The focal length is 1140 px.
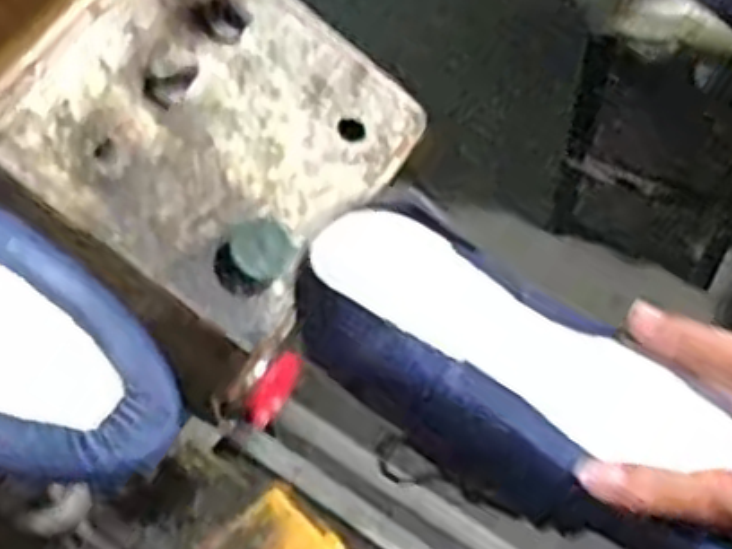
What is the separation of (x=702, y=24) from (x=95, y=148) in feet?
2.489

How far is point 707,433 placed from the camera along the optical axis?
0.424 meters

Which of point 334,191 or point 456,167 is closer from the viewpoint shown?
point 334,191

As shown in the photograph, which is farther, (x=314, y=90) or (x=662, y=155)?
(x=662, y=155)

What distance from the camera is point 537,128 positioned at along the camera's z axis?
5.120 ft

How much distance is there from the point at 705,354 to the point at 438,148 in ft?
3.974

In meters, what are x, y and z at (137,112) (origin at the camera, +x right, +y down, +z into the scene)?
(-0.145, -0.103, 0.743)

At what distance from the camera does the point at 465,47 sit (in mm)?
1547

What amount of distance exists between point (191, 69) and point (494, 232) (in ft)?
3.124

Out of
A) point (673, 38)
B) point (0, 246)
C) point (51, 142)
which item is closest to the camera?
point (0, 246)

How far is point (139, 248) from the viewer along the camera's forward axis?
72.2 centimetres

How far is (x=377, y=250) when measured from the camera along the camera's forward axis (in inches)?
19.47

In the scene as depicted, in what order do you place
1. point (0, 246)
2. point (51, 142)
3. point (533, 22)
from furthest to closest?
point (533, 22) > point (51, 142) > point (0, 246)

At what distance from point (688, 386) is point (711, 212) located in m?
1.179

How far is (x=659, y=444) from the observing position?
1.424 ft

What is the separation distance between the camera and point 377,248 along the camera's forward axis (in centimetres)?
49.5

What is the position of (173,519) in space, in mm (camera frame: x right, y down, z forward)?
(-172, 220, 1030)

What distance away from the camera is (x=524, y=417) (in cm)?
42.5

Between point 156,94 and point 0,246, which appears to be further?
point 156,94

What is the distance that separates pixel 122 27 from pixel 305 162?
0.144 meters

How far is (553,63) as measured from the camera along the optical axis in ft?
4.941

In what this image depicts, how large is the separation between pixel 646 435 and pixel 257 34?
1.493ft

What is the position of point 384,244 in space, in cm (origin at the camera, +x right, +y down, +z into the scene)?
(0.8, -1.3, 49.4)
